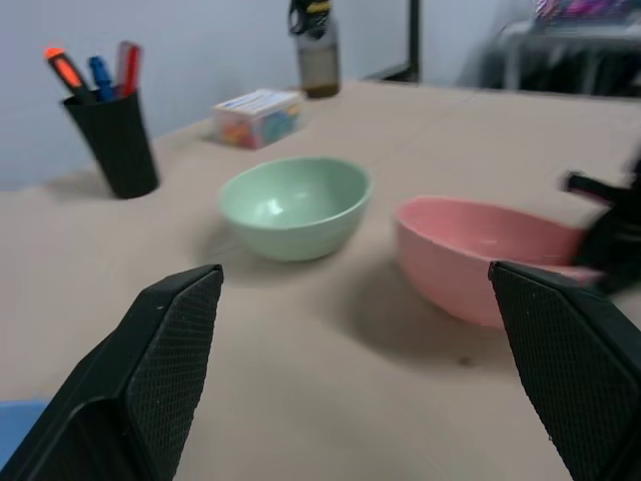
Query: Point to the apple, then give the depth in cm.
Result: Not in view
Query: Between pixel x=239, y=260 and pixel x=604, y=324, which is at greater depth?
Result: pixel x=239, y=260
Query: What's the range from the camera to pixel x=184, y=352? In cm, please. Just the number.
Result: 7.5
Query: Locate a green bowl and estimate the distance from the camera (cm).
Result: x=292, y=205, 41.9 centimetres
